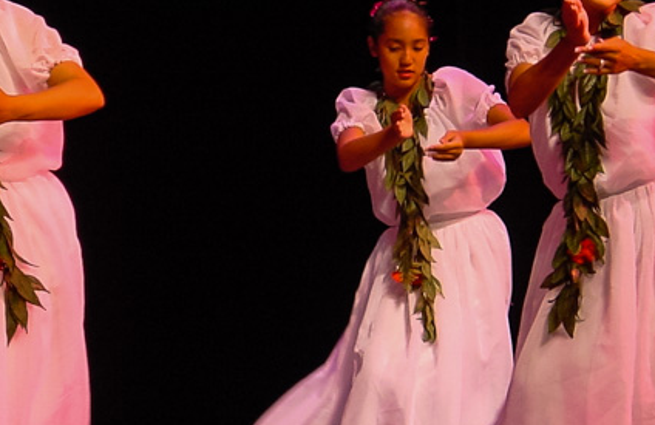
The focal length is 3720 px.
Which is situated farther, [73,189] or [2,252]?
[73,189]

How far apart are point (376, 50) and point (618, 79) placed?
2.91 metres

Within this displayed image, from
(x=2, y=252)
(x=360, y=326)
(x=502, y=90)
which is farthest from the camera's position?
(x=502, y=90)

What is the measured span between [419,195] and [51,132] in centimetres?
285

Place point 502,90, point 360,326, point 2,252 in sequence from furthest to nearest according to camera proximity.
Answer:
point 502,90
point 360,326
point 2,252

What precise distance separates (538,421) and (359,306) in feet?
9.84

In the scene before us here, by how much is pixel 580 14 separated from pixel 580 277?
2.29ft

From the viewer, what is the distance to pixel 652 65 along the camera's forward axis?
6.95 meters

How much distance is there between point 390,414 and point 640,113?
255cm

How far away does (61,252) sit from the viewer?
7.21 metres

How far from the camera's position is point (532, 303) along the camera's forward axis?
7583mm

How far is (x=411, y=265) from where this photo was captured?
998cm

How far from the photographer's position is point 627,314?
725cm

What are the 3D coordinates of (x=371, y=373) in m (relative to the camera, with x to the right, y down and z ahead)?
(0.12, 0.43, 9.85)

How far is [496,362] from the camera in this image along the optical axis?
996 cm

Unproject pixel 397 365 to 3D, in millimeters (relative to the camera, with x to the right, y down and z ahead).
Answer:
(186, 406, 9854)

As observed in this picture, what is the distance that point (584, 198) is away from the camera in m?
7.42

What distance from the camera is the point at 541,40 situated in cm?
759

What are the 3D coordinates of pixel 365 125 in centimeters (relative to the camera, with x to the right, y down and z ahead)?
(10, -23, 1001)

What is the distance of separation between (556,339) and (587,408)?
0.66 ft

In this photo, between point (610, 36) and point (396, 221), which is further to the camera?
point (396, 221)

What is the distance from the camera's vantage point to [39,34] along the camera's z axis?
6979 mm
